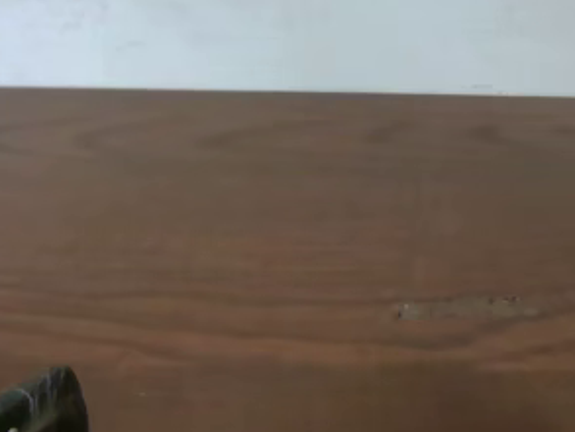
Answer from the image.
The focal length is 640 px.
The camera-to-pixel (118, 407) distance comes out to 316 mm.
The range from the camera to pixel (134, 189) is 483 mm.
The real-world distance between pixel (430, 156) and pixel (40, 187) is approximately 291 mm.
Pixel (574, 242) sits 394 mm from the camera.
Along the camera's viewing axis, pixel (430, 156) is 498 mm out.
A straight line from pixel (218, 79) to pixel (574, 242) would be 367 mm long.
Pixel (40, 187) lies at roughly 493 mm from the camera.
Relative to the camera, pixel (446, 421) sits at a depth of 289 mm.
